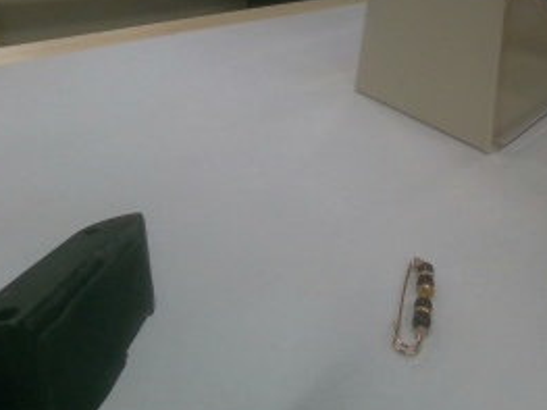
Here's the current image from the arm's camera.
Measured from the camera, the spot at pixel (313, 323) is 7 in away.
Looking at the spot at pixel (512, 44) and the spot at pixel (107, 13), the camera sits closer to the spot at pixel (512, 44).
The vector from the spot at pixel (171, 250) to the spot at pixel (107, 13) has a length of 60 in.
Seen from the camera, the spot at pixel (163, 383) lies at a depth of 6 in.
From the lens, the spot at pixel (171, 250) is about 9 in away.
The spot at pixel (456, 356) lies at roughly 7 in from the camera.
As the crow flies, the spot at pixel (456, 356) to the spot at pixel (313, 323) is 2 in.
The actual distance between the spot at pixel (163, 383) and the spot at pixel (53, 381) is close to 4 in.
